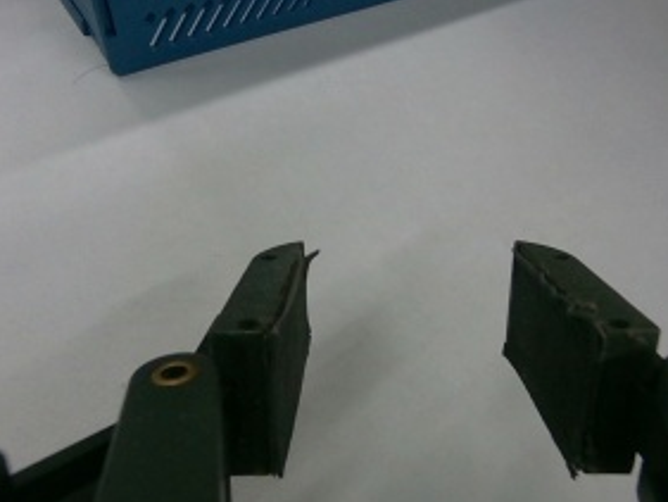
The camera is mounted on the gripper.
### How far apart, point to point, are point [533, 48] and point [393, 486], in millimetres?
That's roughly 186 millimetres.

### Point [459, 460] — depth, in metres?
About 0.127 metres.

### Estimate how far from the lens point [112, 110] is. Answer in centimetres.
Close to 16.6 centimetres.

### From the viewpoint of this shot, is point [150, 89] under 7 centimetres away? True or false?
False.

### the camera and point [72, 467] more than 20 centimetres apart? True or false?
False.

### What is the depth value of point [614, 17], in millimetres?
About 239 millimetres from the camera.

